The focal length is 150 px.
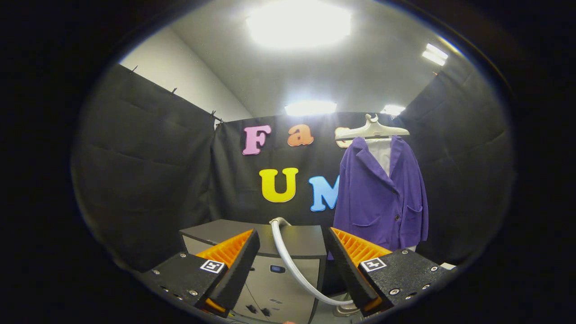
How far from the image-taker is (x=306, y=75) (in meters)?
1.893

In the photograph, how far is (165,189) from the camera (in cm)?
68.2

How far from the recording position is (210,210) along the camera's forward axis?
1023 mm

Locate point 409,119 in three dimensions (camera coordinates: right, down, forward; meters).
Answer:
(1.056, -0.497, 0.937)

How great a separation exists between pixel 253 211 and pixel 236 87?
7.020 ft

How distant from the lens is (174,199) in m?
0.739

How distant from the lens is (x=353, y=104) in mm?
2784

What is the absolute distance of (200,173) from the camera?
3.325 ft

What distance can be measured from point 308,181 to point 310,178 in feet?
0.105

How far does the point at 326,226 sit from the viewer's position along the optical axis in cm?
102.1

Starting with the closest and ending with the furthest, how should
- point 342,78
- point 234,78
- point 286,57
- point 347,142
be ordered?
1. point 347,142
2. point 286,57
3. point 234,78
4. point 342,78

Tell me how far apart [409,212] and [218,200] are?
1.254 m

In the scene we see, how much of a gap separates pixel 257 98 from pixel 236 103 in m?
0.477

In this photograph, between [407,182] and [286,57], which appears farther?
[286,57]

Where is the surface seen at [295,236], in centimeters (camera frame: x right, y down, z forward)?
(1.6, 28.9, 49.2)

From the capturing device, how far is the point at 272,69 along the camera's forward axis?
5.484 feet

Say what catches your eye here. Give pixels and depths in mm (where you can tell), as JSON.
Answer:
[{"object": "white steamer hose", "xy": [290, 263]}, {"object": "pale hanger", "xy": [371, 130]}, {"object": "purple jacket", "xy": [380, 198], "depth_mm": 488}]

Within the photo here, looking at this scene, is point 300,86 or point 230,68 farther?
point 300,86
